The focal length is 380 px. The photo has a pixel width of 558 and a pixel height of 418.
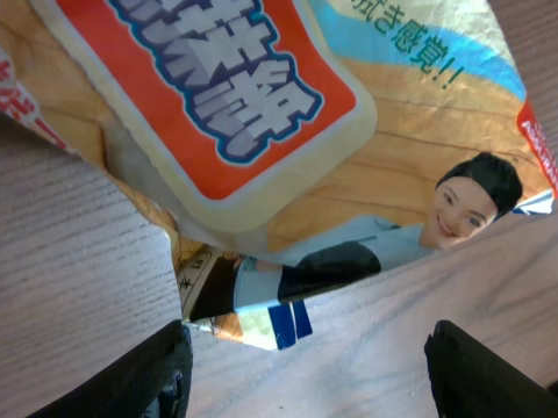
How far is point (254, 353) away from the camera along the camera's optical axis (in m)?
0.176

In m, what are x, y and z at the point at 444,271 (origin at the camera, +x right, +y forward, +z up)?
(0.086, 0.188, -0.032)

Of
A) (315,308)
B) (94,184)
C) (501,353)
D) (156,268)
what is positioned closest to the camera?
(94,184)

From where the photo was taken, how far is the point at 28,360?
0.143m

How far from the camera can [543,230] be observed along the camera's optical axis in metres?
0.197

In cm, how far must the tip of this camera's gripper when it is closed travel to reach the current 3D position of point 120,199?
7.3

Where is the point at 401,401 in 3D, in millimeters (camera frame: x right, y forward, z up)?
(80, 238, -125)

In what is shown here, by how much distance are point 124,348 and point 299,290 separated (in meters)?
0.106

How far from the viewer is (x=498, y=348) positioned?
24.5 cm

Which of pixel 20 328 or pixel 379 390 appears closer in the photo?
pixel 20 328

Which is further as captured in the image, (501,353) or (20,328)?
(501,353)

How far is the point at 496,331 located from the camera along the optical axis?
23.3 centimetres

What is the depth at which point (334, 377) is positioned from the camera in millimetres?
204

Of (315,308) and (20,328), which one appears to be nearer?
(20,328)

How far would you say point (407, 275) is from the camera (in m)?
0.181

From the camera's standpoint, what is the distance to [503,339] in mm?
242

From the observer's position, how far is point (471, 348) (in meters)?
0.074

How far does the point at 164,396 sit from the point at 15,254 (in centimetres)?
7.3

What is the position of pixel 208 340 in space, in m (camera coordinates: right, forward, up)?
(-0.030, 0.164, -0.057)

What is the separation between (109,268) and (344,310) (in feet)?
0.343

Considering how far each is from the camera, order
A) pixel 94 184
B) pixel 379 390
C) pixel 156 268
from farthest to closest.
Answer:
pixel 379 390, pixel 156 268, pixel 94 184

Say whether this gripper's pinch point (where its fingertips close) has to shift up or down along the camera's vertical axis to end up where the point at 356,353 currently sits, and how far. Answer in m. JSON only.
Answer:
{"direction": "down", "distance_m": 0.044}

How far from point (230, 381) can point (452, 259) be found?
125mm

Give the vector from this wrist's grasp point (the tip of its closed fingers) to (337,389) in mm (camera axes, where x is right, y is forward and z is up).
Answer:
(27, 115, -68)

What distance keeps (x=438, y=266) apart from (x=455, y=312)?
0.144 feet

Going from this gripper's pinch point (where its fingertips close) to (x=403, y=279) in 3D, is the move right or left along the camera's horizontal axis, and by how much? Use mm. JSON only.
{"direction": "right", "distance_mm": 55}

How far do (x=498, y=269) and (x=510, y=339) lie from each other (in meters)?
0.079
